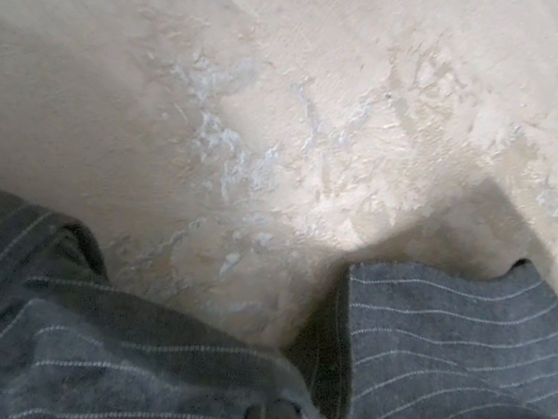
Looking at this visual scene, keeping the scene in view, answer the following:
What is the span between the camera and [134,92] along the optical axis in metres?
0.129

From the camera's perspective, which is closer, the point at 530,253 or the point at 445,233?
the point at 445,233

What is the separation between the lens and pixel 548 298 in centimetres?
20.8

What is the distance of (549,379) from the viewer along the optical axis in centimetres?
21.6

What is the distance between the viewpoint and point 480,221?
201mm

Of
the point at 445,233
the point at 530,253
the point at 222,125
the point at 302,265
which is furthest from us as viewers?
the point at 530,253

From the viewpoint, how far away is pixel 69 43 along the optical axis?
0.119 metres

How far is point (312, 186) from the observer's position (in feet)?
0.532

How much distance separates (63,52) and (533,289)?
0.207 meters

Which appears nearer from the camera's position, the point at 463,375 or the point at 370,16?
the point at 370,16

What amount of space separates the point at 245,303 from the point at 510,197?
0.130 m

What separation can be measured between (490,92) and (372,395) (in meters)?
0.124

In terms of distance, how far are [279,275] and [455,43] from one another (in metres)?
0.108

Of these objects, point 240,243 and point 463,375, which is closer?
point 240,243

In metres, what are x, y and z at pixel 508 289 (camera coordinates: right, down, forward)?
(0.100, 0.032, 0.199)

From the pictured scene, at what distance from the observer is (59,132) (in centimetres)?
12.4

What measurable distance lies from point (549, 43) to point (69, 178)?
0.198 m

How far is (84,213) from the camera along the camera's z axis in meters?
0.133

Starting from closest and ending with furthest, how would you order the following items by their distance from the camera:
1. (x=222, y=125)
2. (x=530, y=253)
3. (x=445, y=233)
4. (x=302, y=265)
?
1. (x=222, y=125)
2. (x=302, y=265)
3. (x=445, y=233)
4. (x=530, y=253)

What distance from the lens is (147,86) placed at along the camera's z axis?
13.1 centimetres

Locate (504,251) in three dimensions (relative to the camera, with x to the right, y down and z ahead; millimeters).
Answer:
(106, 18, 213)

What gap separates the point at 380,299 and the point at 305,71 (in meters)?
0.088

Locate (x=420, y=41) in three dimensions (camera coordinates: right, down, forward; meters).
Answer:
(0.053, -0.060, 0.164)
